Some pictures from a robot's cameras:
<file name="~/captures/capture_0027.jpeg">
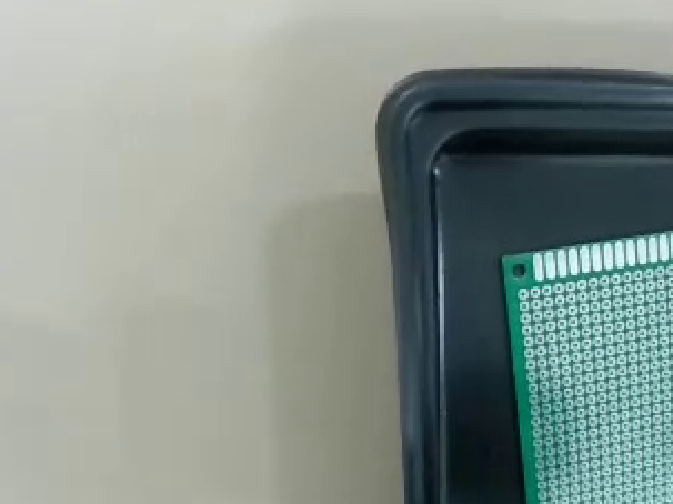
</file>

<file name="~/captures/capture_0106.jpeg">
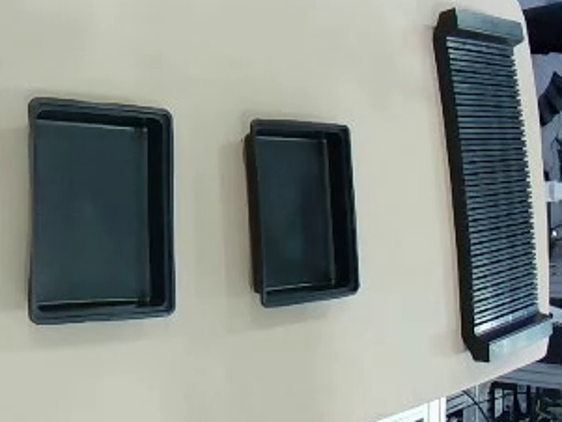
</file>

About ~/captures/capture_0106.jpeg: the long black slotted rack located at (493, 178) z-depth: 94.6 cm
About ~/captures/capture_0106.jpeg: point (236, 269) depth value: 68.3 cm
